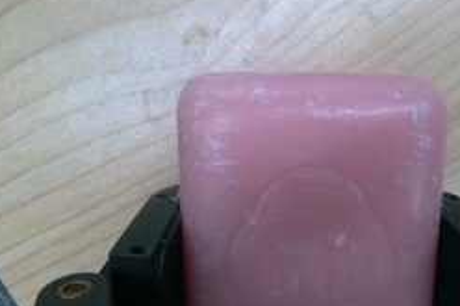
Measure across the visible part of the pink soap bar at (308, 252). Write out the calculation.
Real size ~ 5.2 cm
Edges: (186, 252), (434, 252)
Apparent size = 434 - 186 = 248 px
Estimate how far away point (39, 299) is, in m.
0.07
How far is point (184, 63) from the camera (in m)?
0.12
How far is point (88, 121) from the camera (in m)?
0.12
